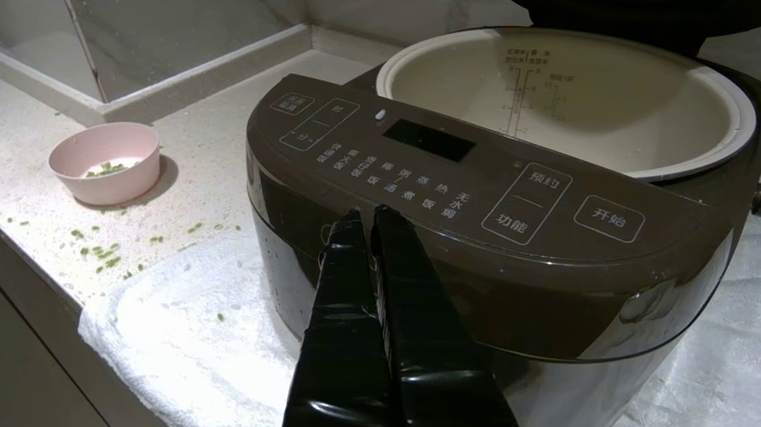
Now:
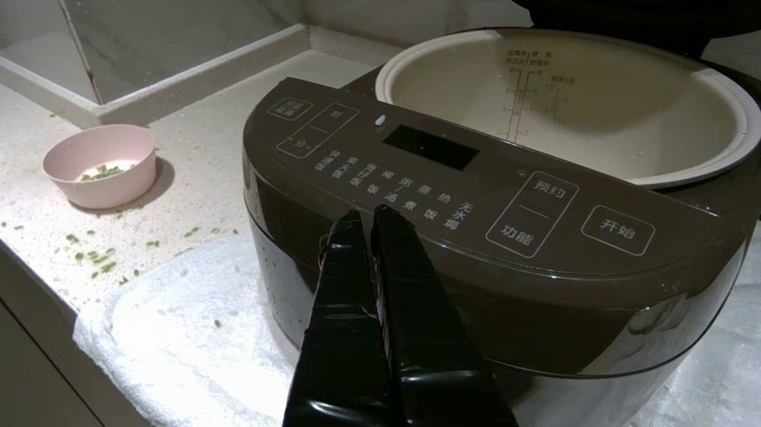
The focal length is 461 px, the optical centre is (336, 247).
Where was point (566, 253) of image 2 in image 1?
[559, 241]
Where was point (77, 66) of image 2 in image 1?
[82, 65]
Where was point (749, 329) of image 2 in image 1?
[745, 323]
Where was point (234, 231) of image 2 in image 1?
[237, 227]
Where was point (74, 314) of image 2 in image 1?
[79, 308]
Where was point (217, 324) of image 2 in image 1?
[220, 317]
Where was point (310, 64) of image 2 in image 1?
[312, 63]
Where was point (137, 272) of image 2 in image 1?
[141, 267]
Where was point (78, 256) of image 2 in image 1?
[83, 252]
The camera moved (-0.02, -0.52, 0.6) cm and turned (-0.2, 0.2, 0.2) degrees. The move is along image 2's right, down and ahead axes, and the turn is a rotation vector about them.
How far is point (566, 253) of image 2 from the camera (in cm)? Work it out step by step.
In image 1: (559, 241)
Lens distortion: small
Without the rotation = (559, 241) rotated by (0.2, -0.2, -0.2) degrees = (557, 239)
Shift in y = 239 - 253 = -14 px
Pixels from centre = 239 - 247 = -8 px
Depth = (focal length * move down - pixels from centre * move ahead) / shift = (461 * (-0.52) - (-8) * 0.6) / (-14) = (-239.72 - (-4.8)) / (-14) = -234.92 / (-14) = 16.8 cm
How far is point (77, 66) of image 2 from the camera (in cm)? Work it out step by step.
In image 1: (82, 65)
Lens distortion: small
Without the rotation = (82, 65) rotated by (0.2, -0.2, -0.2) degrees = (79, 64)
Shift in x = 79 - 77 = 2 px, too small to triangulate
Depth: about 56.8 cm
